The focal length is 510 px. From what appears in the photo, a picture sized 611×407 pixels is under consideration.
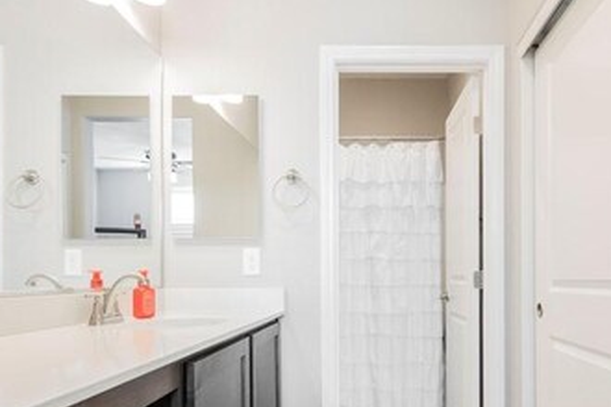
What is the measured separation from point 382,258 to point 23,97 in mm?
2300

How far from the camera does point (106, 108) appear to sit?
2.06 m

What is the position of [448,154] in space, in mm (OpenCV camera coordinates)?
(858, -278, 2980)

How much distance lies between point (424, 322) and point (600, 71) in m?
2.10

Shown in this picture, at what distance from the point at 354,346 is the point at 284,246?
4.35ft

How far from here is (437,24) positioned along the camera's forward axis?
233cm

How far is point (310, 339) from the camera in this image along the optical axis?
220 centimetres

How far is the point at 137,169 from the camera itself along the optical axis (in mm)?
2248

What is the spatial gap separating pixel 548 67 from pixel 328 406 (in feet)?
5.39

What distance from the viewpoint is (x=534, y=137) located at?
1.99 m

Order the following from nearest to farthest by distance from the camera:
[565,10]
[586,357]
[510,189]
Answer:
[586,357] < [565,10] < [510,189]

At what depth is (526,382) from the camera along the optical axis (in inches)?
74.1

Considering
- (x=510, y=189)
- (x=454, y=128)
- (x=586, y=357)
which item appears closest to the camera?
(x=586, y=357)

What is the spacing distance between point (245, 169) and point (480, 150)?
3.52 feet

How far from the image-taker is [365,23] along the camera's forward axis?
2376 millimetres

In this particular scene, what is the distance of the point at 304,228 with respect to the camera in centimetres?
227

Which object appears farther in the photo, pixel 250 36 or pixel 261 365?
pixel 250 36

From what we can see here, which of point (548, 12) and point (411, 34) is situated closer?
point (548, 12)

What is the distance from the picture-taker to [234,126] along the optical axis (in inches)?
93.7

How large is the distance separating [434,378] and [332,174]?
1667 mm

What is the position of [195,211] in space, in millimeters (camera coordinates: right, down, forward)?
(-475, 54, 2359)

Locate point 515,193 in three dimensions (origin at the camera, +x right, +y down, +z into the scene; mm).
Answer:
(893, -39, 2075)

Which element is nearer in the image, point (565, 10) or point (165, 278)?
point (565, 10)
